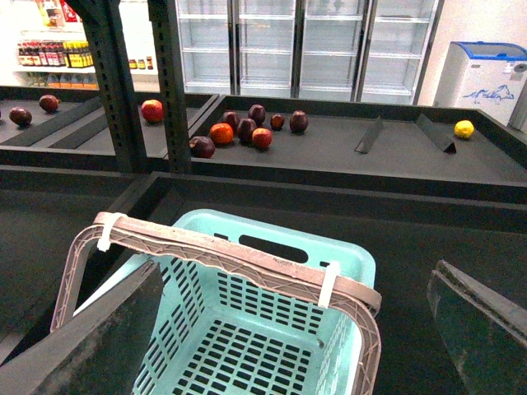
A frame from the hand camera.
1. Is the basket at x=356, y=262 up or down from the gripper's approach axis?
down
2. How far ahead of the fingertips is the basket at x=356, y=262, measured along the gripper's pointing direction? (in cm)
25.6 cm
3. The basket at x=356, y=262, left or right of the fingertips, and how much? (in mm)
right by 115 mm
